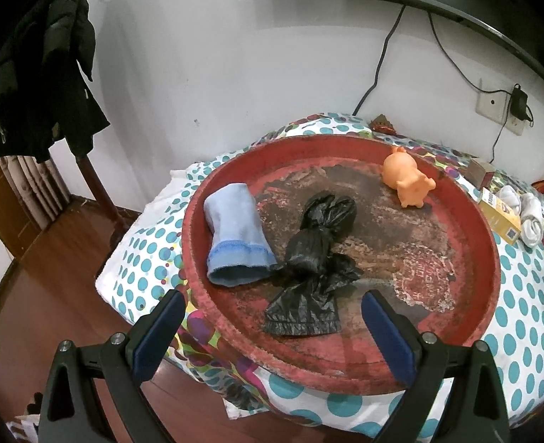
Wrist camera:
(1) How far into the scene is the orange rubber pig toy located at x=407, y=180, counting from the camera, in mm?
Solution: 207
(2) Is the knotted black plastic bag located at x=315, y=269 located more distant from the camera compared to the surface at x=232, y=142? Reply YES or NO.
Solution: NO
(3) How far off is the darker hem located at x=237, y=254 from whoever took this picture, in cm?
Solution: 15.4
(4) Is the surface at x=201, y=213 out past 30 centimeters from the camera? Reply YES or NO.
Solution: NO
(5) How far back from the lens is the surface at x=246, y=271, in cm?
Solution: 17.5
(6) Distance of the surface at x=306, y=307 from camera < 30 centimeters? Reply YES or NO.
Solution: YES
